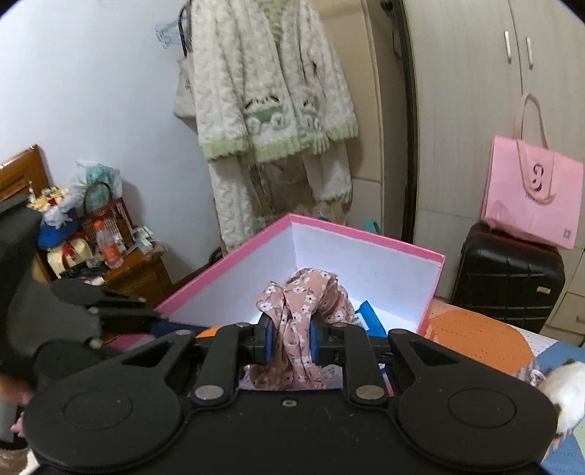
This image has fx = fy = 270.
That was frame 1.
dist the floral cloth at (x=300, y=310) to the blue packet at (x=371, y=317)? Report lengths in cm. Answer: 18.3 cm.
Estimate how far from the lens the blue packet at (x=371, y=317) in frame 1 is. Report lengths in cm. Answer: 27.8 cm.
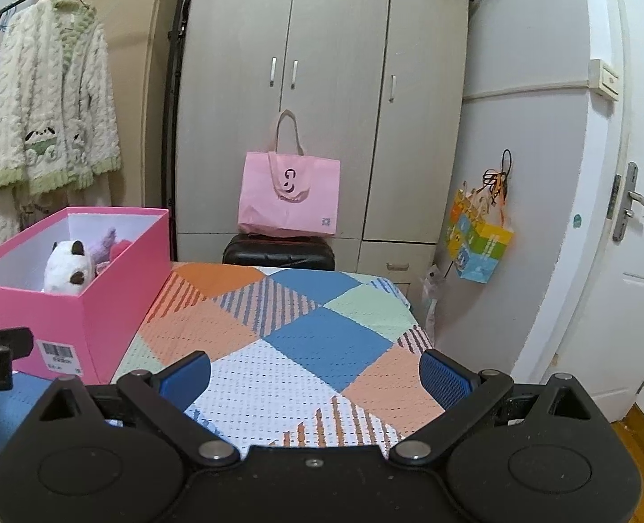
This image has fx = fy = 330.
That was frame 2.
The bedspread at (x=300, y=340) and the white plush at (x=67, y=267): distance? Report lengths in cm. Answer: 29.8 cm.
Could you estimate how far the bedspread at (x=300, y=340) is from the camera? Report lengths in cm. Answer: 39.6 cm.
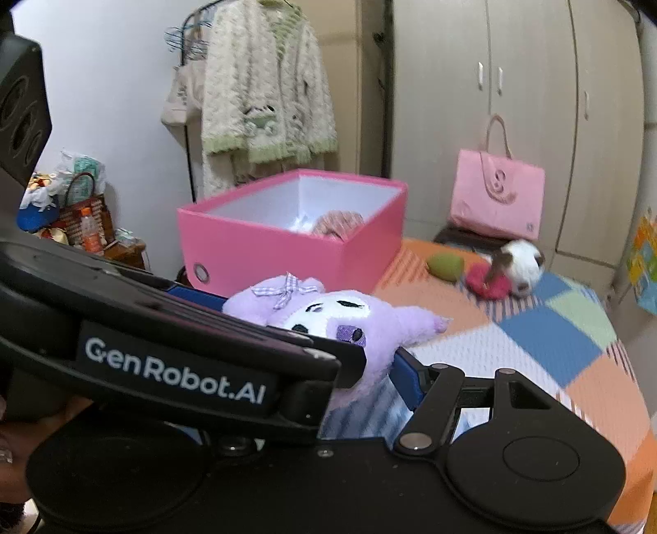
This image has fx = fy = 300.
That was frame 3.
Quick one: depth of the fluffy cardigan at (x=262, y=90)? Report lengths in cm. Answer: 83.1 cm.
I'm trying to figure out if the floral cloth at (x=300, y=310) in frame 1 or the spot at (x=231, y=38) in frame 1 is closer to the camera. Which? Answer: The floral cloth at (x=300, y=310) in frame 1.
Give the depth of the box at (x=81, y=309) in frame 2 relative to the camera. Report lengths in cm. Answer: 22.6 cm.
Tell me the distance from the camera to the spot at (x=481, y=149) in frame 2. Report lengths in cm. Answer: 107.1 cm.
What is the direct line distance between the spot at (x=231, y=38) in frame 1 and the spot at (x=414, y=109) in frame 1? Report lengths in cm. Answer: 58.3 cm.
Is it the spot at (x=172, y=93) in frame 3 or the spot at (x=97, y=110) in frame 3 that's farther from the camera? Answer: The spot at (x=172, y=93) in frame 3.
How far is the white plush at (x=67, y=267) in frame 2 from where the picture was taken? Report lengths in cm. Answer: 30.3 cm.
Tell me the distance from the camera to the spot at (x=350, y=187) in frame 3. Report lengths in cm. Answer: 50.2 cm.
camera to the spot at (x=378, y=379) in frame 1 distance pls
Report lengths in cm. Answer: 5.9 cm.
